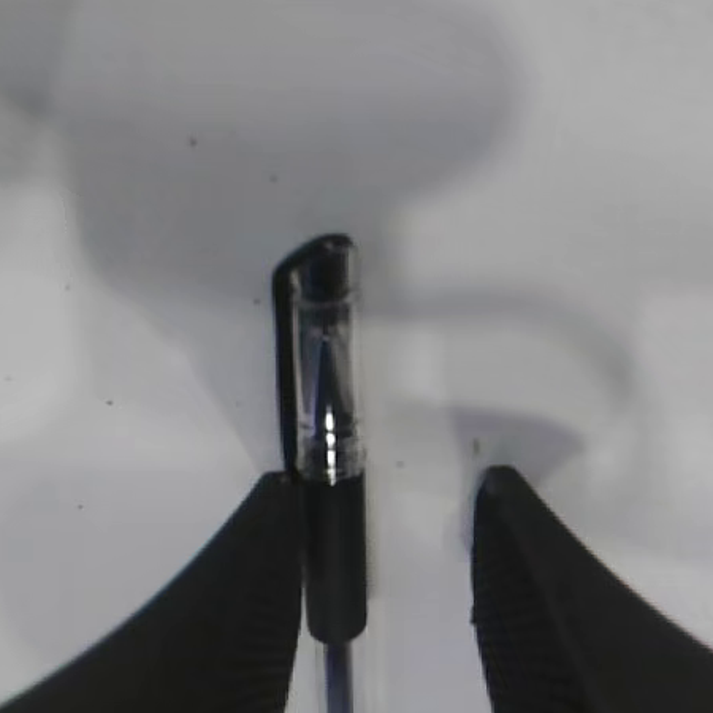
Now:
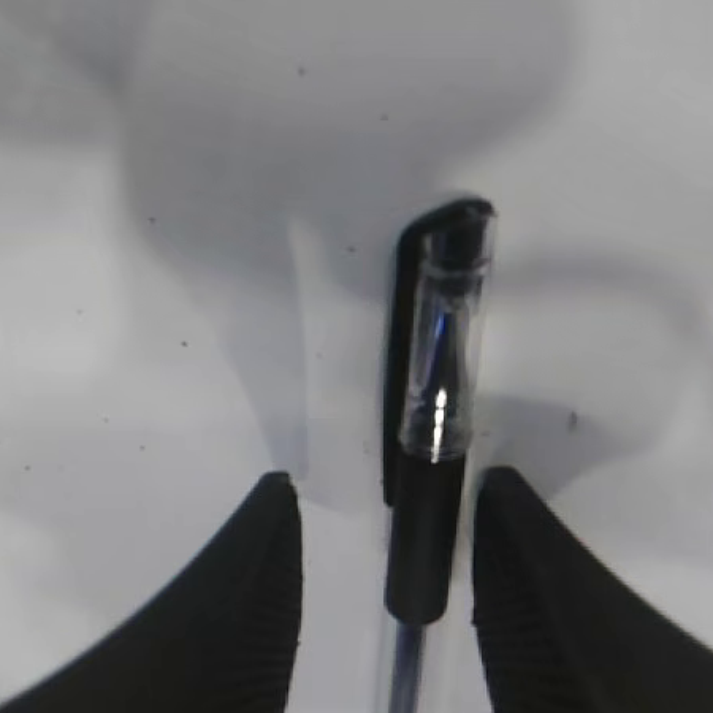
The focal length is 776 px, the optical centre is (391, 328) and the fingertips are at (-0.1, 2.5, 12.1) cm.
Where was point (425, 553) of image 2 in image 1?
[337, 573]
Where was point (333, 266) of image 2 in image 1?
[235, 304]
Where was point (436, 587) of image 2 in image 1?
[351, 604]
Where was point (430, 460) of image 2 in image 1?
[328, 482]
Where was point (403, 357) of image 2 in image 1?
[290, 386]
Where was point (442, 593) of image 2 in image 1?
[359, 609]
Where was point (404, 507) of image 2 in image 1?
[310, 531]
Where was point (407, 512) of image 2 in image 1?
[313, 535]
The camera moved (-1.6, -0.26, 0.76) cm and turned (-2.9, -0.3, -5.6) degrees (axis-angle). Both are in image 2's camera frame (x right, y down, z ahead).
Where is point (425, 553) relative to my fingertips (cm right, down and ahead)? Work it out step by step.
Match in image 1: (337, 573)
Lens distortion: small
Without the rotation = (337, 573) rotated by (2.9, 0.3, 5.6) degrees = (320, 524)
Shift in x = 320 - 425 = -105 px
Pixels from centre = 320 - 391 = -71 px
Depth = (focal length * move right - pixels from centre * move ahead) / shift = (776 * (-1.6) - (-71) * 0.76) / (-105) = (-1241.6 - (-53.96)) / (-105) = -1187.64 / (-105) = 11.3 cm
Right of the camera = (x - centre x) * depth / focal length = (425 - 391) * 11.3 / 776 = 0.5 cm
Down from the camera = (y - centre y) * depth / focal length = (553 - 328) * 11.3 / 776 = 3.3 cm
Offset = (right, down, depth) - fingertips = (0.5, 3.3, 11.3) - (-0.1, 2.5, 12.1) = (0.6, 0.8, -0.8) cm
Would closing now pinch that exact spot? yes
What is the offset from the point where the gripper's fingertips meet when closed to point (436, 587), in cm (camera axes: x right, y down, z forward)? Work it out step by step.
Match in image 1: (351, 604)
Lens distortion: small
Without the rotation = (351, 604) rotated by (2.9, 0.3, 5.6) degrees = (331, 556)
Shift in x = 331 - 436 = -105 px
Pixels from centre = 331 - 391 = -60 px
Depth = (focal length * move right - pixels from centre * move ahead) / shift = (776 * (-1.6) - (-60) * 0.76) / (-105) = (-1241.6 - (-45.6)) / (-105) = -1196 / (-105) = 11.4 cm
Right of the camera = (x - centre x) * depth / focal length = (436 - 391) * 11.4 / 776 = 0.7 cm
Down from the camera = (y - centre y) * depth / focal length = (587 - 328) * 11.4 / 776 = 3.8 cm
Offset = (right, down, depth) - fingertips = (0.7, 3.8, 11.4) - (-0.1, 2.5, 12.1) = (0.8, 1.3, -0.7) cm
Would closing now pinch that exact spot? yes
